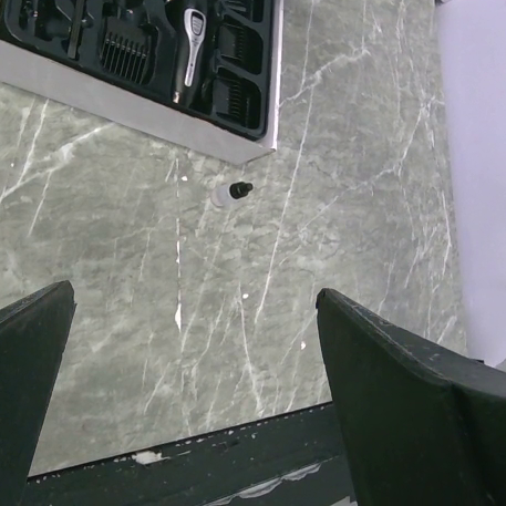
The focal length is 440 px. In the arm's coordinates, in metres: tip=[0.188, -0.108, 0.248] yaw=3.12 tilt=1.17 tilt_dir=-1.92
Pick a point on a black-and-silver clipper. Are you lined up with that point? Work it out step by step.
Black-and-silver clipper: pixel (186, 8)
Going straight down, the gripper lands at: (18, 306)
Error right in the picture ≈ 0.111 m
Error up in the picture ≈ 0.283 m
Picture right, in the arm's axes = (cos(yaw), sin(yaw)) = (cos(3.12), sin(3.12)) = (-1.000, 0.022)
Picture up, in the arm's axes = (-sin(yaw), cos(yaw)) = (-0.022, -1.000)
Move = error right × picture right + error up × picture up = 0.111 × (-1.000, 0.022) + 0.283 × (-0.022, -1.000) = (-0.117, -0.281) m
Goal = tip + move = (0.188, -0.108) + (-0.117, -0.281) = (0.071, -0.389) m
Distance to move = √((-0.117)² + (-0.281)²) = 0.304 m
Lined up (within 0.02 m)? 0.304 ≥ 0.02, so no
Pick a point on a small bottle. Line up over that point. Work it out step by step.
Small bottle: pixel (226, 195)
Going straight down, the gripper lands at: (18, 306)
Error right in the picture ≈ 0.195 m
Error up in the picture ≈ 0.124 m
Picture right, in the arm's axes = (cos(yaw), sin(yaw)) = (cos(3.12), sin(3.12)) = (-1.000, 0.022)
Picture up, in the arm's axes = (-sin(yaw), cos(yaw)) = (-0.022, -1.000)
Move = error right × picture right + error up × picture up = 0.195 × (-1.000, 0.022) + 0.124 × (-0.022, -1.000) = (-0.198, -0.120) m
Goal = tip + move = (0.188, -0.108) + (-0.198, -0.120) = (-0.010, -0.228) m
Distance to move = √((-0.198)² + (-0.120)²) = 0.232 m
Lined up before moving (within 0.02 m)? 0.232 ≥ 0.02, so no
